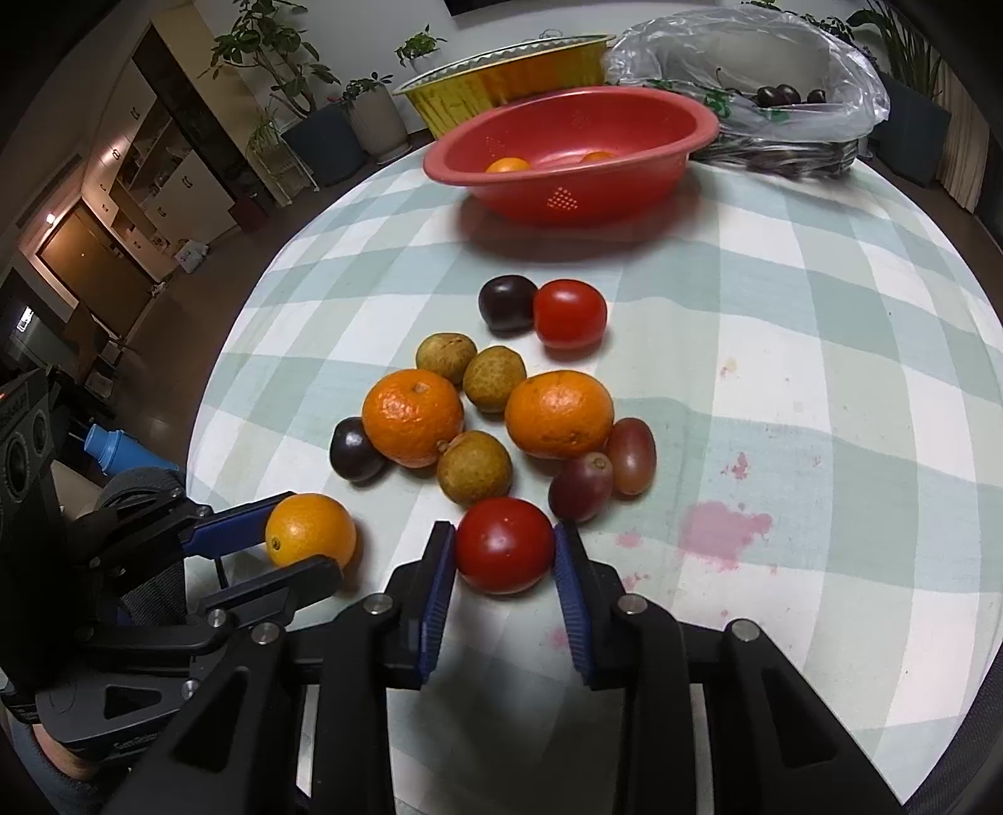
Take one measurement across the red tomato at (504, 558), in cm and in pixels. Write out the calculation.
Actual size ≈ 3.1 cm
Opposite edges: (504, 496), (504, 594)
Size in pixels = 594 - 496 = 98 px
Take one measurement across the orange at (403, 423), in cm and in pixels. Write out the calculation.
Actual size ≈ 3.7 cm
Opposite edges: (380, 452), (443, 378)
Size in pixels = √((443 - 380)² + (452 - 378)²) = 97 px
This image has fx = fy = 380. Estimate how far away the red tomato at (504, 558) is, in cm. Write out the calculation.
Depth = focal length × actual size / size in pixels = 380 × 3.1 / 98 = 12.0 cm
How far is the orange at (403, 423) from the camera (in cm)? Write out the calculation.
Depth = focal length × actual size / size in pixels = 380 × 3.7 / 97 = 14.5 cm
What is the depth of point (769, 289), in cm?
14.9
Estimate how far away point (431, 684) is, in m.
0.118
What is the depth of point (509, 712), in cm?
10.6
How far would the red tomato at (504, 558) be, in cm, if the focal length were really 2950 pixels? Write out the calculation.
Depth = focal length × actual size / size in pixels = 2950 × 3.1 / 98 = 93.3 cm
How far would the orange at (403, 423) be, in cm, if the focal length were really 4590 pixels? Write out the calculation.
Depth = focal length × actual size / size in pixels = 4590 × 3.7 / 97 = 175.1 cm
